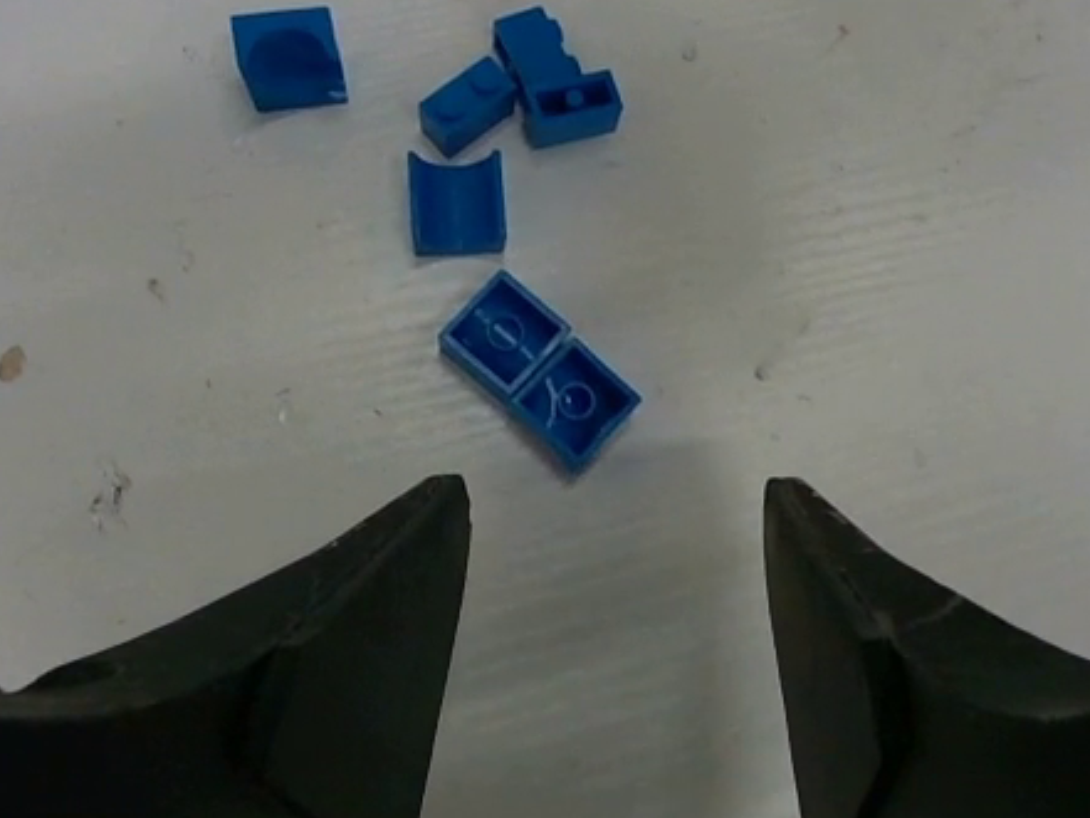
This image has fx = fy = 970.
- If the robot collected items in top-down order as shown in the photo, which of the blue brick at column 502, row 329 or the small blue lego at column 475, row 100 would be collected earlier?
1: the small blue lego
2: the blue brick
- 1
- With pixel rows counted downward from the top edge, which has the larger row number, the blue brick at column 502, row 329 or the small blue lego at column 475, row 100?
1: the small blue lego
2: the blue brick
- 2
